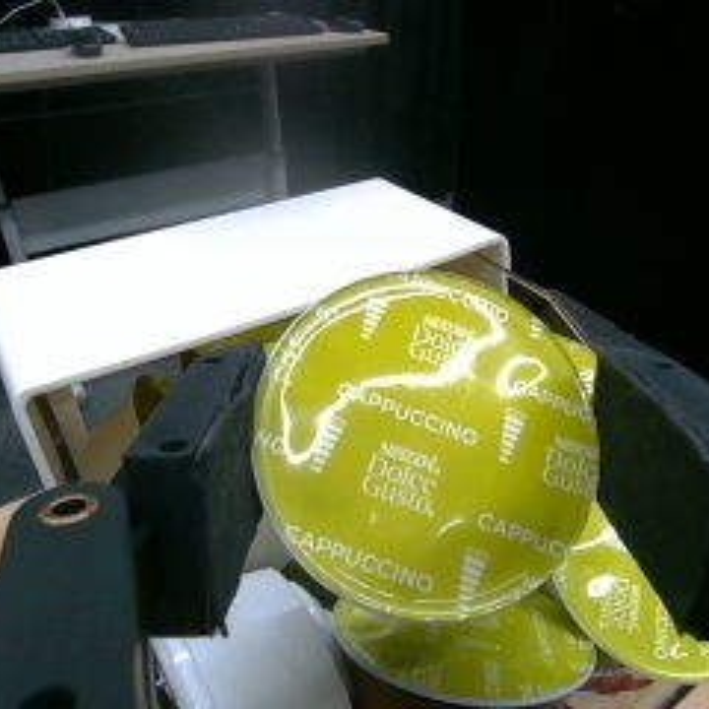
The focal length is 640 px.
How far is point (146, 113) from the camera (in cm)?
169.8
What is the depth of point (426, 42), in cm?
209.5
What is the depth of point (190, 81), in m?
1.70
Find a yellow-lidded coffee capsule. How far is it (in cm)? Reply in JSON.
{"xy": [423, 438], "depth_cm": 8.2}
